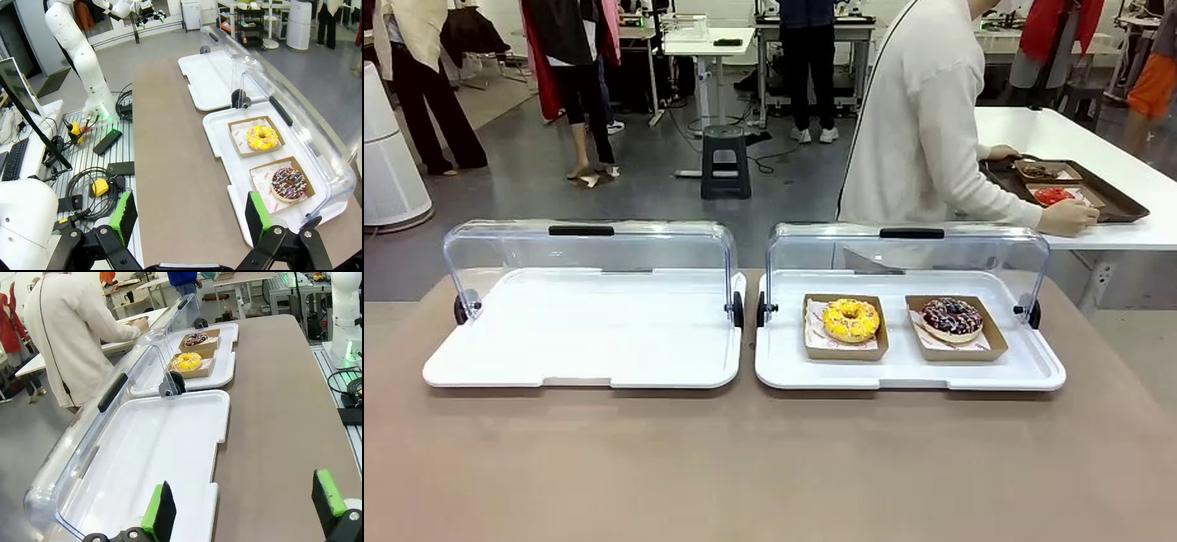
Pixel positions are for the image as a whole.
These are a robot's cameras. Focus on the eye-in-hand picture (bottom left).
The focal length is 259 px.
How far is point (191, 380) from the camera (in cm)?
73.3
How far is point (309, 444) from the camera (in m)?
0.476
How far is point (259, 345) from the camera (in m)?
0.857
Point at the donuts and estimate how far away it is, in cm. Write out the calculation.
Pixel: (185, 361)
Opposite edges: (172, 365), (201, 359)
Apparent span = sqrt((201 - 172)**2 + (365 - 359)**2) = 30 px
Physical span ~ 9.5 cm
Distance from the camera = focal length * physical span / apparent span = 259 * 9.5 / 30 = 82.0 cm
